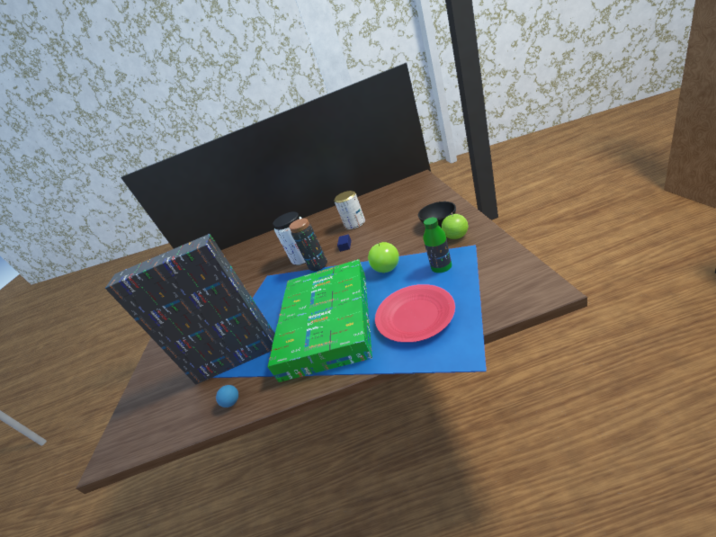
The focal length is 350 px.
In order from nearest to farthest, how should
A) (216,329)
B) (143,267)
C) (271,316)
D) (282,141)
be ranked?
(143,267), (216,329), (271,316), (282,141)

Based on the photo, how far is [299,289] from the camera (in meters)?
0.873

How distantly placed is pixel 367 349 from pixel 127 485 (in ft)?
4.652

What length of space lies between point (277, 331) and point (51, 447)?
72.76 inches

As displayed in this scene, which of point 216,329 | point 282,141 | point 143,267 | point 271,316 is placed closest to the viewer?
point 143,267

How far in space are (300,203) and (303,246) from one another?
440 mm

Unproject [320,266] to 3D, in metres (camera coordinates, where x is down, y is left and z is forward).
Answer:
(-0.006, 0.109, 1.011)

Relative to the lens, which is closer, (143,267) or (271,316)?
(143,267)

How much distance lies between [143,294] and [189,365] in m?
0.197

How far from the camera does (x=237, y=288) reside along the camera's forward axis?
708 millimetres

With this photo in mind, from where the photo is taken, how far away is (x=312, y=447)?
1.285 m

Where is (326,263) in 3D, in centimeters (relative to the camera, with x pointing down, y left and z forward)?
(-1.6, 9.2, 102.7)

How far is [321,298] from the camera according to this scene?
2.663 ft

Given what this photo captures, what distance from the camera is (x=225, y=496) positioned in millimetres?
1245

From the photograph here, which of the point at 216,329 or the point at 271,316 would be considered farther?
the point at 271,316

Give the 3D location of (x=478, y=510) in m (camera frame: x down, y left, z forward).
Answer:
(0.672, -0.335, 0.967)

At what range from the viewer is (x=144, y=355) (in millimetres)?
965

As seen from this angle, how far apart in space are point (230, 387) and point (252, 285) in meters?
0.432

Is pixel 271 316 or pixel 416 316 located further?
pixel 271 316

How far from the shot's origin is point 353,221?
3.759 feet

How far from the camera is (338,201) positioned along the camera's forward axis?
111.4cm

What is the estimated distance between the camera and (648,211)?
5.597 ft

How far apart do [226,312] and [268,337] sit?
112mm
